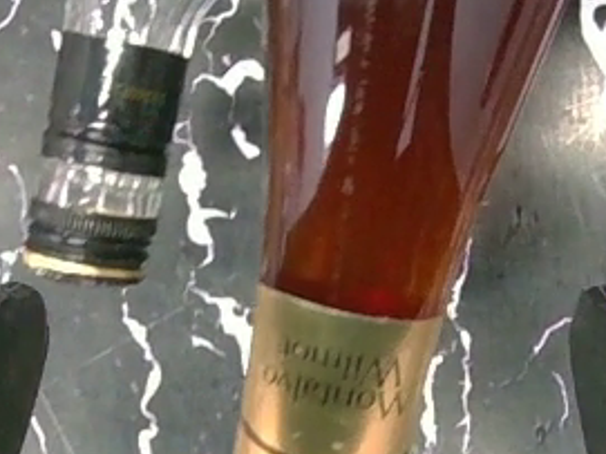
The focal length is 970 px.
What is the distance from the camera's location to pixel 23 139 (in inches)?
12.46

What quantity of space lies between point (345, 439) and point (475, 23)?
6.3 cm

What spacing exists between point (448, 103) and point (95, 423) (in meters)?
0.216

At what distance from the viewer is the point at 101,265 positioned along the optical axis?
0.218m

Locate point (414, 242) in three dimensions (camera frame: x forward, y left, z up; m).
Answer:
(0.139, -0.016, -0.002)

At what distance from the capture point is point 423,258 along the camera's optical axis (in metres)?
0.140

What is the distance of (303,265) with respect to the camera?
0.464 feet

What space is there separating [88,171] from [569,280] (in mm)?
139

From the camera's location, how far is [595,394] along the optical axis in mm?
136

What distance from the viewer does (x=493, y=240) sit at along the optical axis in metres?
0.279

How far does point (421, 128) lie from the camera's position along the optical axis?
0.440ft

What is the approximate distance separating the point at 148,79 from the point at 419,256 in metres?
0.097

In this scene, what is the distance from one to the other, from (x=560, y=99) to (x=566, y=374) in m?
0.079

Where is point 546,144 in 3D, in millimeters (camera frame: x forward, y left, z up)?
(274, -70, 24)

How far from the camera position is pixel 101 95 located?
213mm

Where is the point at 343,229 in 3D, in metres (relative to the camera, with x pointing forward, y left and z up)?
(0.138, -0.006, 0.000)

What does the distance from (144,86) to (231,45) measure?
8.7cm

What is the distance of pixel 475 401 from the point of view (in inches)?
11.14
